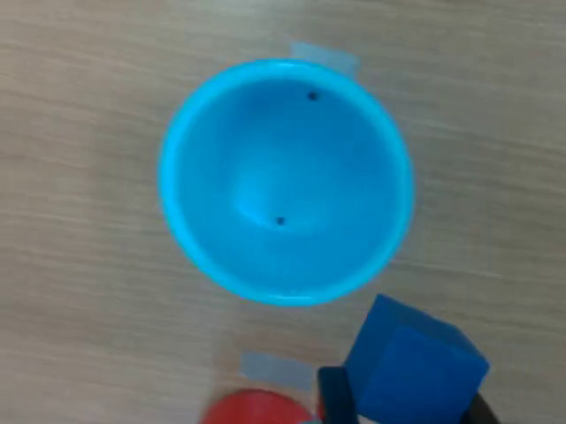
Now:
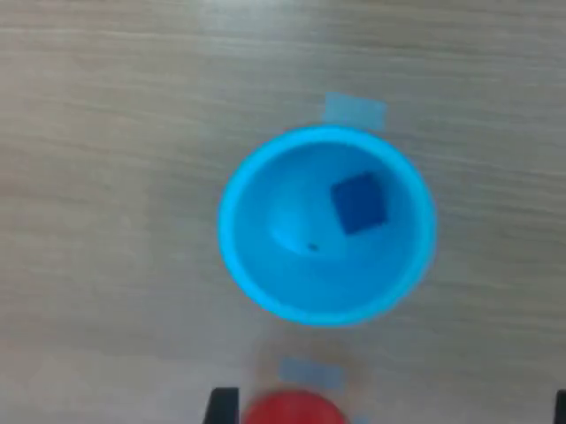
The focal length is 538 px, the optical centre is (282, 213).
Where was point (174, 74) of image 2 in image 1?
[125, 12]
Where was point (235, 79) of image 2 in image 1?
[195, 20]
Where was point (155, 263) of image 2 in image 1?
[100, 234]
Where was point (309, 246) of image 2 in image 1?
[275, 219]
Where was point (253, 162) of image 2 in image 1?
[200, 102]
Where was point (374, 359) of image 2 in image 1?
[344, 352]
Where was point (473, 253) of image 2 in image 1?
[459, 234]
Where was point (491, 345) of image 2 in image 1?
[475, 342]
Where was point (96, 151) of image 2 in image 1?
[35, 101]
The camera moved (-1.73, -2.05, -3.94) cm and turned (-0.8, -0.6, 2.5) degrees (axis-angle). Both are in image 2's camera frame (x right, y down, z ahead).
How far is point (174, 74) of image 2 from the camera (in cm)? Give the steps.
In image 1: (125, 12)
Lens distortion: small
With the camera's turn undone = (125, 12) rotated by (0.8, 0.6, -2.5) degrees = (122, 11)
Shift in y = 11 - 74 = -63 px
Pixels from centre = 11 - 213 = -202 px
Depth = (focal length * move down - pixels from centre * move ahead) / shift = (538 * (-2.05) - (-202) * (-3.94)) / (-63) = (-1102.9 - 795.88) / (-63) = -1898.78 / (-63) = 30.1 cm
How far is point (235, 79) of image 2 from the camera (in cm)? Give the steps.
In image 1: (195, 20)
Lens distortion: small
With the camera's turn undone = (195, 20) rotated by (0.8, 0.6, -2.5) degrees = (192, 16)
Shift in y = 16 - 79 = -63 px
Pixels from centre = 16 - 213 = -197 px
Depth = (focal length * move down - pixels from centre * move ahead) / shift = (538 * (-2.05) - (-197) * (-3.94)) / (-63) = (-1102.9 - 776.18) / (-63) = -1879.08 / (-63) = 29.8 cm
